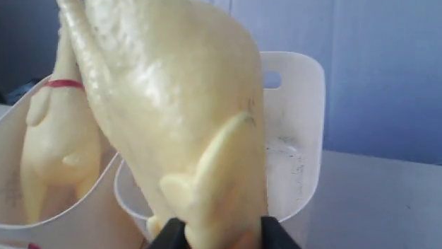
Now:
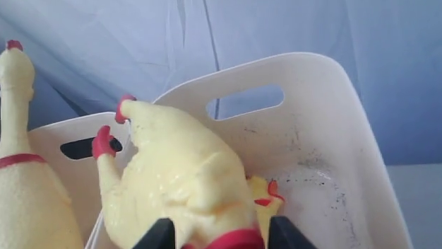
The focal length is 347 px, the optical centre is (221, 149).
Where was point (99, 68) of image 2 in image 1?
hidden
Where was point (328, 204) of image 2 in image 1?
[291, 170]
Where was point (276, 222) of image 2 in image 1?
on the gripper
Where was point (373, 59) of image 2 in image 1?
[352, 73]
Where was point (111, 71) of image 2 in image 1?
hidden
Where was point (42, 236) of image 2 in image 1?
[79, 141]
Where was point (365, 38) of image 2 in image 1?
[349, 55]
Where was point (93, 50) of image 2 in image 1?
hidden
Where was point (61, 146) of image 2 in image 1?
hidden
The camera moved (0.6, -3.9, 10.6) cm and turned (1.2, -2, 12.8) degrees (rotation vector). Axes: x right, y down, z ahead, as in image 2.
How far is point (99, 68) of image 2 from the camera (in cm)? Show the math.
Same point in image 1: hidden, so can't triangulate
Depth by eye ≈ 55.7 cm
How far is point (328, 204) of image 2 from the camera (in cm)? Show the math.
Same point in image 1: (291, 170)
Lens distortion: small
With the camera's turn undone = (291, 170) rotated by (-1.2, 2, -12.8) degrees = (307, 160)
Shift in y = 160 - 204 = -44 px
Pixels from centre = 160 - 149 = 11 px
Depth = (focal length × move down - pixels from centre × move ahead) / shift = (347 × (-3.9) - 11 × 10.6) / (-44) = (-1353.3 - 116.6) / (-44) = -1469.9 / (-44) = 33.4 cm
